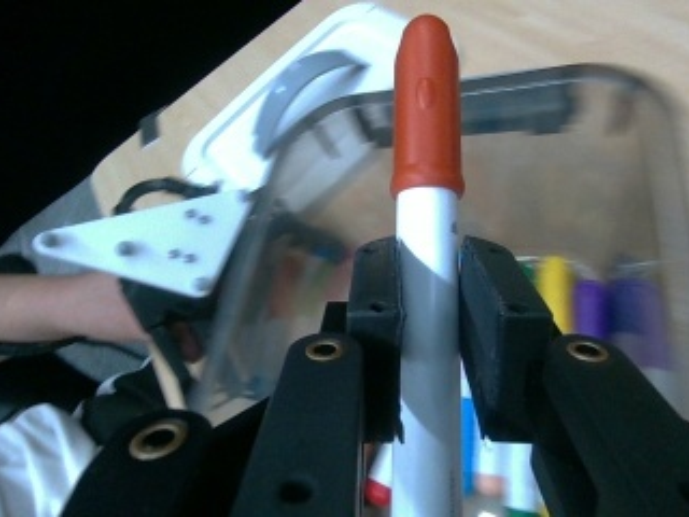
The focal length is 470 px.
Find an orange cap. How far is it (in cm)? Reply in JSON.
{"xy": [425, 123], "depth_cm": 11.8}
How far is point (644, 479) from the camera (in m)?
0.050
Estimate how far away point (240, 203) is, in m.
0.236
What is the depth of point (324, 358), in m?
0.071
